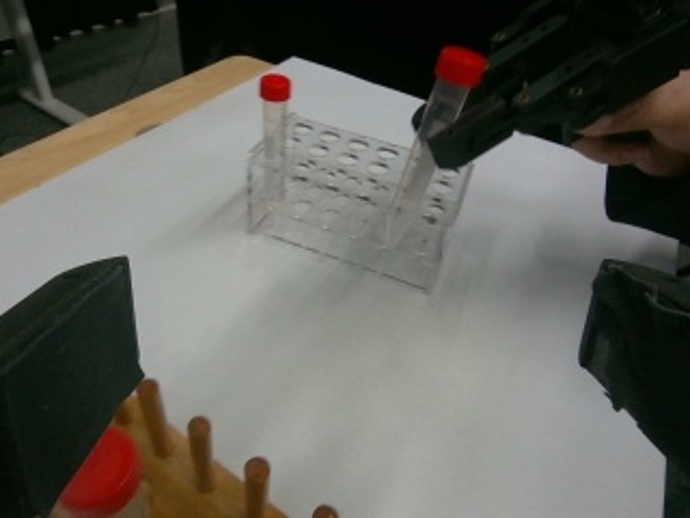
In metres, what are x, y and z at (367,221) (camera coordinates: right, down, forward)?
(0.016, -0.027, 0.339)

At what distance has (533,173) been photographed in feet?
1.657

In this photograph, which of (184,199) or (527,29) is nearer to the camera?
(527,29)

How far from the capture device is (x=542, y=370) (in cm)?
32.2

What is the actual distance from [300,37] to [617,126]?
1.220 metres

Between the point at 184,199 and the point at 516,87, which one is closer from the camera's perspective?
the point at 516,87

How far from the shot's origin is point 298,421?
272 millimetres

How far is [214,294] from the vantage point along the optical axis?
1.087 ft

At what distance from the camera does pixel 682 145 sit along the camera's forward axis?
266 millimetres

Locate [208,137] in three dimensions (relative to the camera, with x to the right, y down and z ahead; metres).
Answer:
(-0.144, -0.128, 0.482)

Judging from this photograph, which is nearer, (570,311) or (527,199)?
(570,311)

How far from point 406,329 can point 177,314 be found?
0.159m

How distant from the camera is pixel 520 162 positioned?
51.9cm

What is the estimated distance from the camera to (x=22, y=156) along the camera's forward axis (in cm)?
45.1

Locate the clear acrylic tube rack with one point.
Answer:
(348, 212)

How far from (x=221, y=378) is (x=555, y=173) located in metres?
0.408

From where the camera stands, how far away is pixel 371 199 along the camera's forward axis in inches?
12.79

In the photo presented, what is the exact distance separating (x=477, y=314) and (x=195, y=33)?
1.454m
